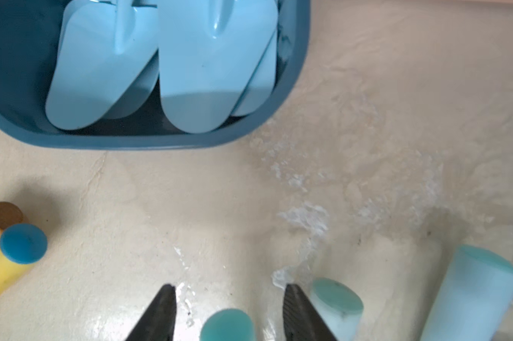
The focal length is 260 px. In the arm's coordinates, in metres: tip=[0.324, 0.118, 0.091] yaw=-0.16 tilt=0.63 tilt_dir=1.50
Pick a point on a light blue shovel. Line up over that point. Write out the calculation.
Light blue shovel: pixel (217, 15)
Spot straight below the gripper: (239, 262)
Error right in the image ≈ -0.011 m
Error up in the image ≈ 0.138 m
Image right, in the arm's axes = (cos(yaw), sin(yaw)) = (cos(-0.16), sin(-0.16)) = (0.987, -0.159)
Image up, in the arm's axes = (-sin(yaw), cos(yaw)) = (0.159, 0.987)
Move = error right · image right + error up · image up = -0.011 · (0.987, -0.159) + 0.138 · (0.159, 0.987) = (0.011, 0.138) m
New position = tip + move = (0.324, 0.118) + (0.011, 0.138) = (0.335, 0.256) m
Length of the move = √(0.011² + 0.138²) = 0.138 m
Lined up before the move (within 0.02 m)? 0.138 ≥ 0.02, so no
